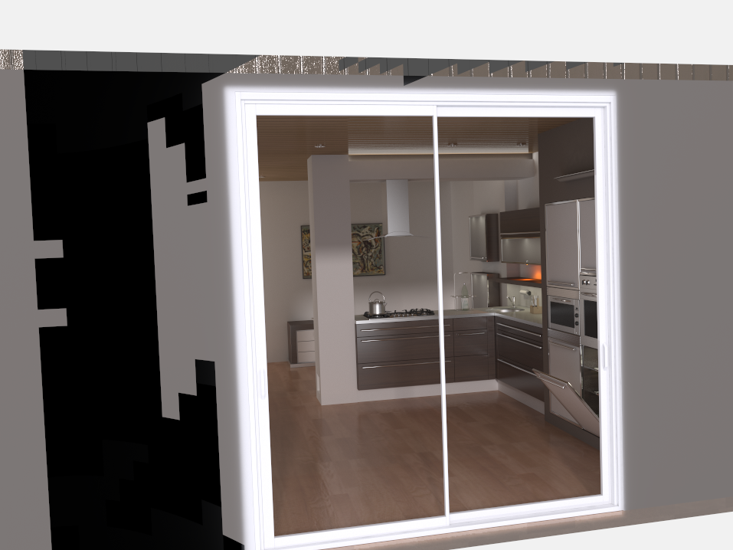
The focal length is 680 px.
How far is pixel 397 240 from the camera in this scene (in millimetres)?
10499

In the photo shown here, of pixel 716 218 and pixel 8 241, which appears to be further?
pixel 716 218

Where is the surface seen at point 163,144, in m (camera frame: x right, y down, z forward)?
(-1.09, -0.70, 3.64)

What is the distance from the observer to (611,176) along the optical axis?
13.8 ft

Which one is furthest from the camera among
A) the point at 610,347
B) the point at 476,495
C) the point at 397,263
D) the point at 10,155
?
the point at 397,263

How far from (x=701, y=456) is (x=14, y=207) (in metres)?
4.36

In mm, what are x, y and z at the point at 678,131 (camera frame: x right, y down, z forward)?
(1962, -904, 4261)

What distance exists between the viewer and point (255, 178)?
12.4 feet

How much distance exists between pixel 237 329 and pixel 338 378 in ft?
12.3

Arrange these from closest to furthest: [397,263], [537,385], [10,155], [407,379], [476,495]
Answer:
[10,155], [476,495], [537,385], [407,379], [397,263]

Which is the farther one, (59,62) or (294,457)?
(294,457)

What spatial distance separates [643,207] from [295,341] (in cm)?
627

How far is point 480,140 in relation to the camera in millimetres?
6608

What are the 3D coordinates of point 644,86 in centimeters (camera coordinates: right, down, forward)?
(172, -117, 420)

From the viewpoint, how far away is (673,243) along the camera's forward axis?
4.29m

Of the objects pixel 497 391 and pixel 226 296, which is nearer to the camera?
pixel 226 296

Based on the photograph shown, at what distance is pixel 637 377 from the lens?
427 cm

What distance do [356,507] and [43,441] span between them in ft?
6.54

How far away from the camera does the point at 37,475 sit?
11.8ft

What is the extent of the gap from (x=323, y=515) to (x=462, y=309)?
157 inches

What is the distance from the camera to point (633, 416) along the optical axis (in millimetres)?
4280

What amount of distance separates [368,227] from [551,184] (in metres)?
4.59

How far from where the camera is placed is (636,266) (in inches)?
167
